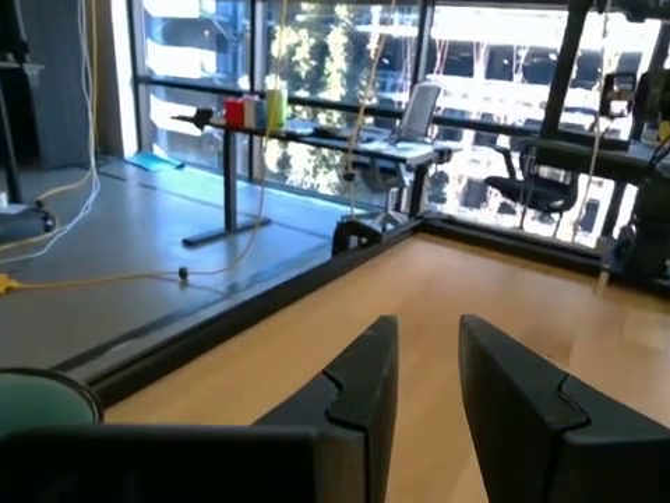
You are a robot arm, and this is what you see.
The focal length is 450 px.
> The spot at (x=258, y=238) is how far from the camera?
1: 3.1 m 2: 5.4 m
1
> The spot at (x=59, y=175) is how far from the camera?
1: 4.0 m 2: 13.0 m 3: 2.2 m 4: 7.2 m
1
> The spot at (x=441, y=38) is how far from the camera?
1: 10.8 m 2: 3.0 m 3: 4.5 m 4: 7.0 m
2
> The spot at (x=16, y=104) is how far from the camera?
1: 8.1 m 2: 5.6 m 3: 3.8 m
3
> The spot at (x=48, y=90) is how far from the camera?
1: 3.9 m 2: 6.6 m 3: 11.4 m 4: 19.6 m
1
